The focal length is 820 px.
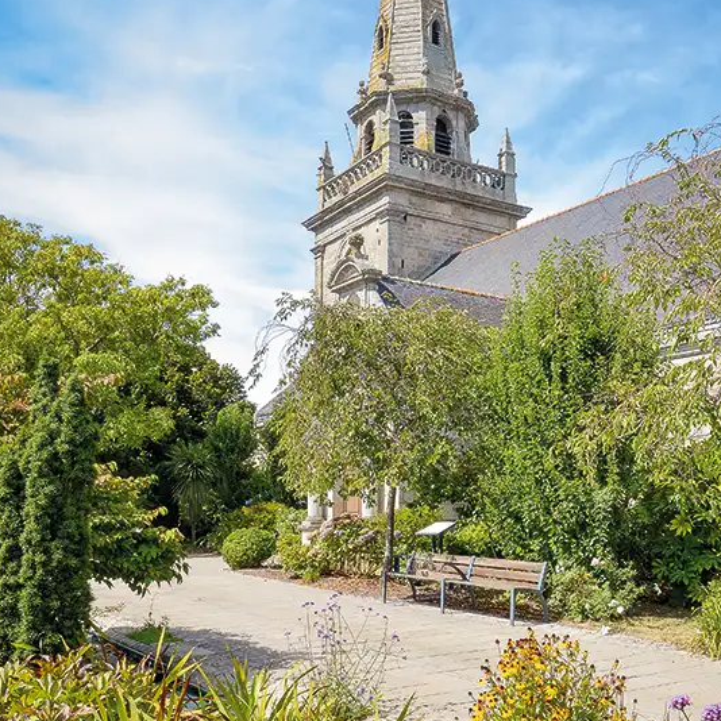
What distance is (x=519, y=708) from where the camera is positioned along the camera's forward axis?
3743mm

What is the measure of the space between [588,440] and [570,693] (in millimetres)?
5489

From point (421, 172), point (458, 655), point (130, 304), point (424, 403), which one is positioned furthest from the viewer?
point (421, 172)

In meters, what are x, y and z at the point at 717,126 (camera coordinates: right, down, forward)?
(3.51, -2.30, 7.78)

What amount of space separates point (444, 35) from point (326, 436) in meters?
23.0

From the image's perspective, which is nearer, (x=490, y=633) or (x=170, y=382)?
(x=490, y=633)

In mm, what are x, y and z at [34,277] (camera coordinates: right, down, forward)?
(-8275, -2083, 22436)

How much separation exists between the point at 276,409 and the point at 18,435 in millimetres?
9510

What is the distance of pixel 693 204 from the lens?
8568 millimetres

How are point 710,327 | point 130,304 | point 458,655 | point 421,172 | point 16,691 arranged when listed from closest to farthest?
1. point 16,691
2. point 458,655
3. point 710,327
4. point 130,304
5. point 421,172

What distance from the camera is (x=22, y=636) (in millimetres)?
5438

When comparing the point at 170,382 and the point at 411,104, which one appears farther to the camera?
the point at 411,104

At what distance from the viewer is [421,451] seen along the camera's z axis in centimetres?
1299

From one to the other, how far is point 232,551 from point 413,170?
1623 cm

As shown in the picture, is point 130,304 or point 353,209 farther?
point 353,209

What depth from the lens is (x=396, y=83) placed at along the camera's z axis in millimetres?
30595

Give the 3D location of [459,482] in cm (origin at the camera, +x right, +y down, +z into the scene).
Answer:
(175, 213, 1400)

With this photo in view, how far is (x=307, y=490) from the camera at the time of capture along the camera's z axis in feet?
45.1

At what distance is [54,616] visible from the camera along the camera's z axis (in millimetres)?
5606

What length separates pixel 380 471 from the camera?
13.1 meters

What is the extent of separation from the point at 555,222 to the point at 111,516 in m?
18.3

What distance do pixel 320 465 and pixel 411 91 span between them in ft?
67.7

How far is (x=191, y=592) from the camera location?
13.1m
